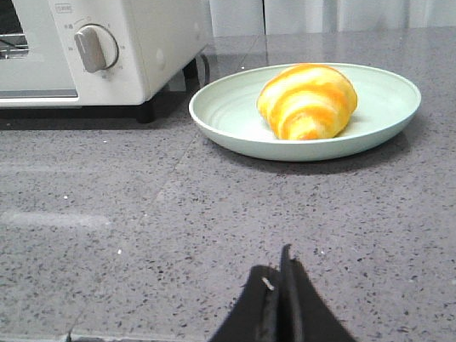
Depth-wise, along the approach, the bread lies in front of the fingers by 22 centimeters.
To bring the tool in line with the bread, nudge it right.
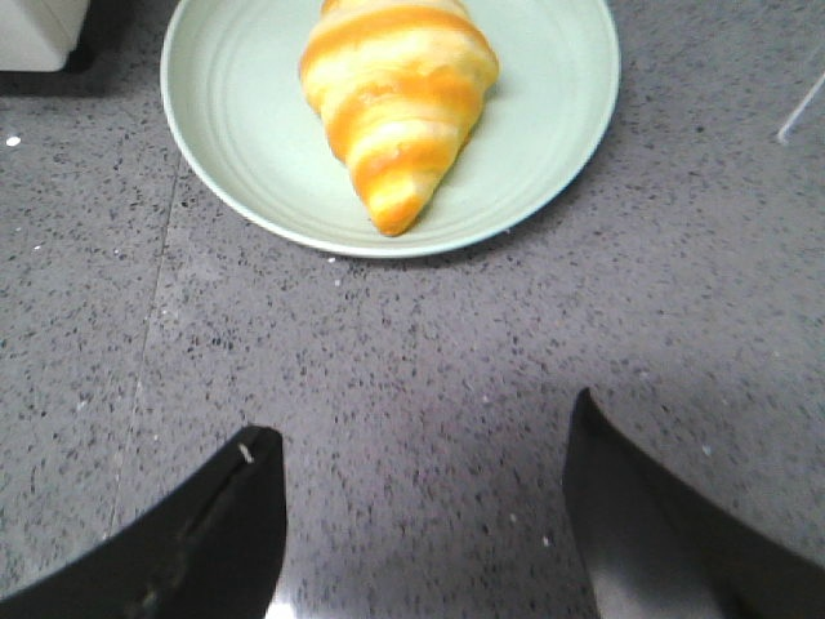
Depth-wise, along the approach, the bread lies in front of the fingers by 16 centimeters.
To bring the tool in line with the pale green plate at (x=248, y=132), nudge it left.
